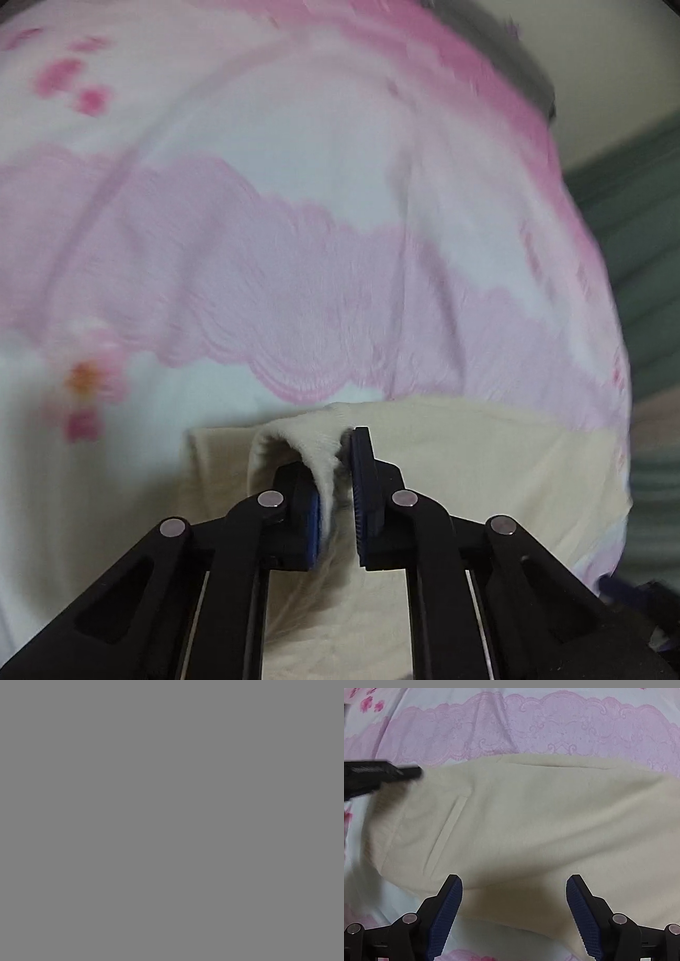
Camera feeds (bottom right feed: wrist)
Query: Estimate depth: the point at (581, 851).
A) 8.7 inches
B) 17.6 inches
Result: A
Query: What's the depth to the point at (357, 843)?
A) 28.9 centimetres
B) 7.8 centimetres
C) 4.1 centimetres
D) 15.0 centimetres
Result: A
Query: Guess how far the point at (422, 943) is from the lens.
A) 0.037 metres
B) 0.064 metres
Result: B
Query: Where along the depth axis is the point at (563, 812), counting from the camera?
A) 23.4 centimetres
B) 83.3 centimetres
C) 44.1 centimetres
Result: A
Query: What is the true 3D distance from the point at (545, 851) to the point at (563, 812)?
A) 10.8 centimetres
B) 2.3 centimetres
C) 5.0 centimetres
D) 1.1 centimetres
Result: C
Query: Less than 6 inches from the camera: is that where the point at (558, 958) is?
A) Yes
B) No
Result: B
